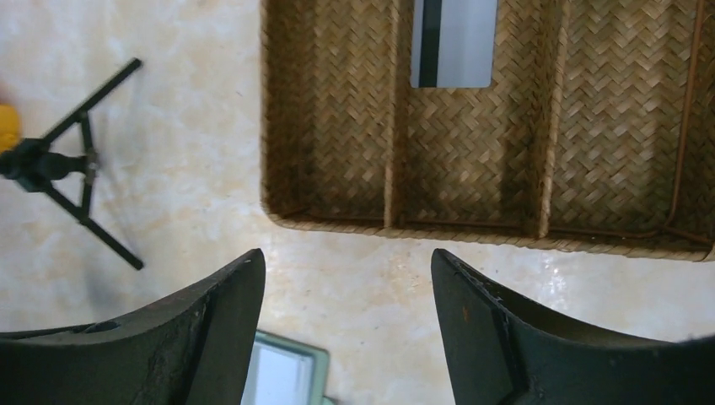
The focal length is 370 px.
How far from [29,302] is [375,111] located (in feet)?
1.41

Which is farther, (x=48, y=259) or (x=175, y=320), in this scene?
(x=48, y=259)

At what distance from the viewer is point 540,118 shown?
0.21 metres

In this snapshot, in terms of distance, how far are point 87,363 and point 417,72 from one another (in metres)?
0.24

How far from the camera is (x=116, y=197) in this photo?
1.132 ft

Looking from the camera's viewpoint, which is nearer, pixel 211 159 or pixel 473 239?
pixel 473 239

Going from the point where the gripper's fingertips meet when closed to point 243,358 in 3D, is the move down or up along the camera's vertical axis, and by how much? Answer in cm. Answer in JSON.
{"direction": "down", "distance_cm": 2.9}

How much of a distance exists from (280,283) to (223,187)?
0.10 metres

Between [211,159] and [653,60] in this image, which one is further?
[211,159]

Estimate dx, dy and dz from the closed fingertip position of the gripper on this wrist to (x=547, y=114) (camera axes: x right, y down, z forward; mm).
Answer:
(106, -69, 46)

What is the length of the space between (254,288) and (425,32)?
0.21 meters

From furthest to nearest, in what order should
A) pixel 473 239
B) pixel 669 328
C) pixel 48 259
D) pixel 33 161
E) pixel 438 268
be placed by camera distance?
pixel 48 259, pixel 33 161, pixel 669 328, pixel 473 239, pixel 438 268

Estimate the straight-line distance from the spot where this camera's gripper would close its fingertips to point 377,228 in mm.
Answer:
70

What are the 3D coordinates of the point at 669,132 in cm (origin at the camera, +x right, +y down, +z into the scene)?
(19.0, -4.4, 22.0)

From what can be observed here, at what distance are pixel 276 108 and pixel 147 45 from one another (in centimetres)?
17.4

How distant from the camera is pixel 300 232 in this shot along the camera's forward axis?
29.6 cm

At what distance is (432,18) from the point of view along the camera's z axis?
24.5 cm

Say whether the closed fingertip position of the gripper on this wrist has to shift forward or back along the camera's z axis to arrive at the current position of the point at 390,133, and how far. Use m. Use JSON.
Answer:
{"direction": "forward", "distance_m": 0.054}

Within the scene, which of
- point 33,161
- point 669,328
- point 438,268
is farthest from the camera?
point 33,161

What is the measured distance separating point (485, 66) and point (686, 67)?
113 millimetres

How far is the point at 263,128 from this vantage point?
227 millimetres

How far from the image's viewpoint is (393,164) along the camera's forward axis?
0.691 feet

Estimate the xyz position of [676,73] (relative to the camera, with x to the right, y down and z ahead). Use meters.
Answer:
(0.190, -0.078, 0.215)

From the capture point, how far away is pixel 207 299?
9.1 cm

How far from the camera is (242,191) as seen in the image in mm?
307

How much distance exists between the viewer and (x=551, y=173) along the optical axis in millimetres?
187

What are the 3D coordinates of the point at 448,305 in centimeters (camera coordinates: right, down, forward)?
(3.1, 3.4, 12.3)
